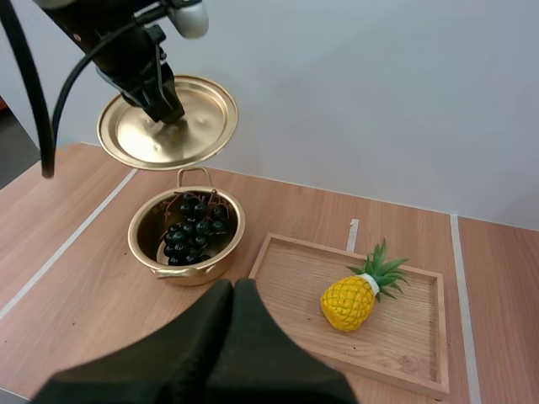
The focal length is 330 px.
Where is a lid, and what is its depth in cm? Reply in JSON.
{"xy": [143, 143], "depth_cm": 38.9}
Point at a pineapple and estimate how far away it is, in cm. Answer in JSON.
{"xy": [347, 303], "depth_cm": 38.5}
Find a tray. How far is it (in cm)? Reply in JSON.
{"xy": [397, 348], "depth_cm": 40.0}
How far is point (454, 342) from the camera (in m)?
0.412
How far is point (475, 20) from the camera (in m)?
0.367
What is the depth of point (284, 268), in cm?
48.6
